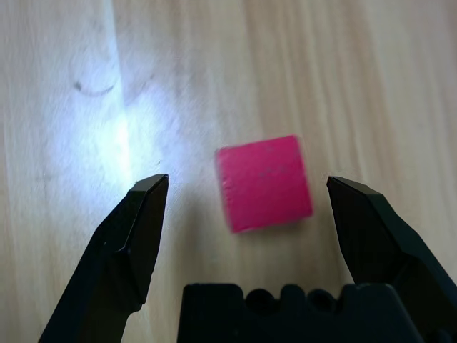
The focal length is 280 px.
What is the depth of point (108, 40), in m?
0.169
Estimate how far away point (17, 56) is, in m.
0.162
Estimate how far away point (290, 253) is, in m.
0.157
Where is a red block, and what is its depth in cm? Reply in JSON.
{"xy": [265, 191], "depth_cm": 12.2}
